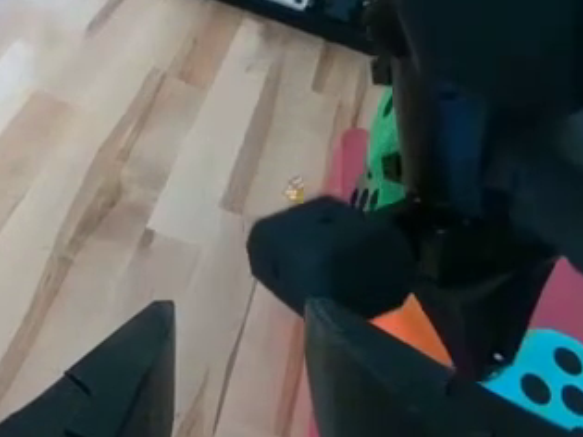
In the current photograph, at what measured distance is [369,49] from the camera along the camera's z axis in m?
0.652

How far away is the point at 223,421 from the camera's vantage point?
1.159ft

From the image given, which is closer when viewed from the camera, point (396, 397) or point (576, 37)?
point (396, 397)

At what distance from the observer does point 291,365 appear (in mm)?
392

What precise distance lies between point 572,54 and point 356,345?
93 mm

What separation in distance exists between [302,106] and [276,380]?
27.9 cm

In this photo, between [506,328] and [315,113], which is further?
[315,113]

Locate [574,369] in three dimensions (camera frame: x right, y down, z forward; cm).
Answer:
(15.3, 8.3, 36.0)

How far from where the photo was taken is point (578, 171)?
0.190 meters

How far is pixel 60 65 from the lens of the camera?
49.6 cm

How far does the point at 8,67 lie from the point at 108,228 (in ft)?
0.608

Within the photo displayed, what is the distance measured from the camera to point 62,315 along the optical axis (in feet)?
1.171

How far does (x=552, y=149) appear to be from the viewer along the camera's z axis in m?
0.196

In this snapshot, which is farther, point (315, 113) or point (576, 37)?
point (315, 113)

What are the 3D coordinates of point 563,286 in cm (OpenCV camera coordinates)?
(20.2, 5.1, 49.3)

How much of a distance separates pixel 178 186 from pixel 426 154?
0.263 metres

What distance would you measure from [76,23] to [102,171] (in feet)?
0.619

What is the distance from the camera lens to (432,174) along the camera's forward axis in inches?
9.20

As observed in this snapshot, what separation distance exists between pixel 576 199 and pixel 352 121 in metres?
0.397

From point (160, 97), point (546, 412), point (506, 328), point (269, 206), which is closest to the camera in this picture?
point (506, 328)

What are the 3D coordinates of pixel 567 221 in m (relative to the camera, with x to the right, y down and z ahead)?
(0.082, 0.001, 0.197)

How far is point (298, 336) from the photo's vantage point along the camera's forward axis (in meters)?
0.409

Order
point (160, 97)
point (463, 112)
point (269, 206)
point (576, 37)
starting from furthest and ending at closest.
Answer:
point (160, 97), point (269, 206), point (463, 112), point (576, 37)
